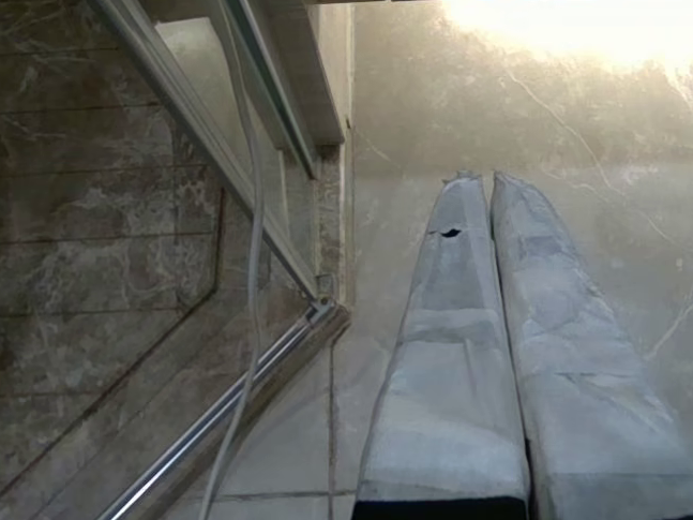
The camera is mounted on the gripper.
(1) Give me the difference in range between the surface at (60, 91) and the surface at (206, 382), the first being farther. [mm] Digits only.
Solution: 138
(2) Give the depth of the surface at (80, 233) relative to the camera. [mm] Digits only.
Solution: 750
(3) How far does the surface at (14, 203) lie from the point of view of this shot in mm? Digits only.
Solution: 770
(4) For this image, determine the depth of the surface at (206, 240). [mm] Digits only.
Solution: 736
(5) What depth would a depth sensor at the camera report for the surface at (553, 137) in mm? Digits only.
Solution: 746
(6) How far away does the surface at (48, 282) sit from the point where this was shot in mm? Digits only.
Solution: 734
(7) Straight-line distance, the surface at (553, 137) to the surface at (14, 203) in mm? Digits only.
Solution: 586
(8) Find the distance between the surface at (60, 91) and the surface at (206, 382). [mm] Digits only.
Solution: 388
